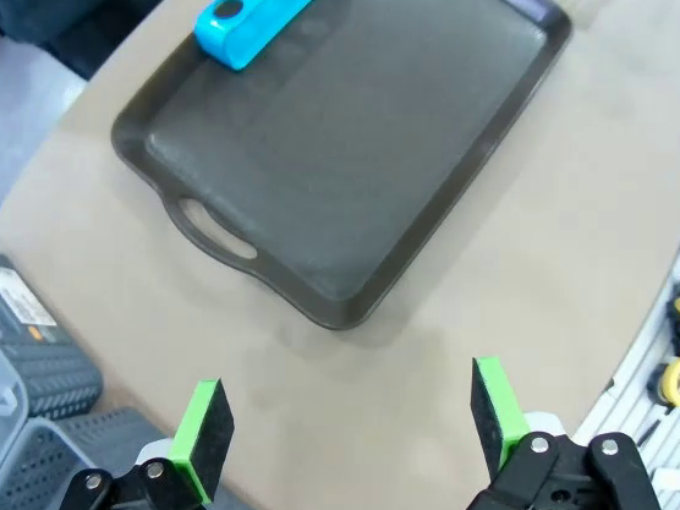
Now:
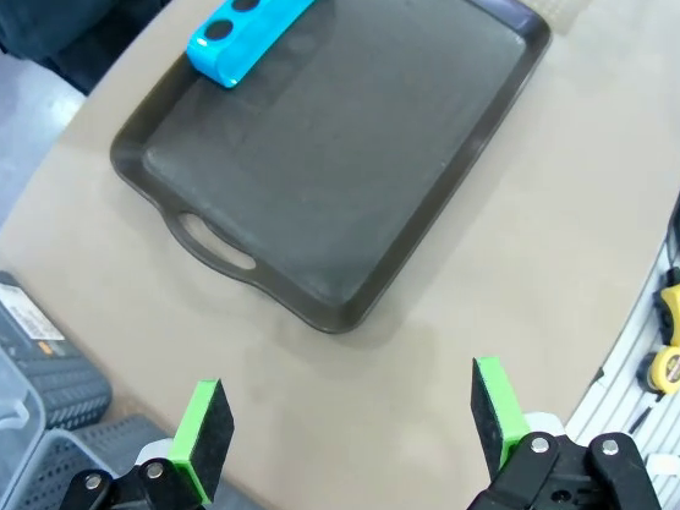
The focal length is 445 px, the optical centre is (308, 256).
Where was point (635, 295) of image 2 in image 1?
[649, 302]
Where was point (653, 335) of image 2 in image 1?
[665, 346]
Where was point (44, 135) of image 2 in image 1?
[54, 122]
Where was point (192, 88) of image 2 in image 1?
[199, 70]
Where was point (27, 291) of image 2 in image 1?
[22, 274]
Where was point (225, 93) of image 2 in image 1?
[233, 75]
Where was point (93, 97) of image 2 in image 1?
[94, 82]
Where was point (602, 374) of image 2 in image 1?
[612, 384]
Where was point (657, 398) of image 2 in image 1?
[667, 410]
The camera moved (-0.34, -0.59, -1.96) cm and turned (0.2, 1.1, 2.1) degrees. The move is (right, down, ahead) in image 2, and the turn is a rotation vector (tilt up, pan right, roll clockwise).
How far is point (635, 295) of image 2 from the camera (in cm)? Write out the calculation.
In image 1: (649, 302)
Lens distortion: too large to triangulate
Depth ≈ 36.0 cm
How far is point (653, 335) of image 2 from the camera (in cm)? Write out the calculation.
In image 1: (665, 346)
Lens distortion: too large to triangulate
Depth ≈ 47.5 cm
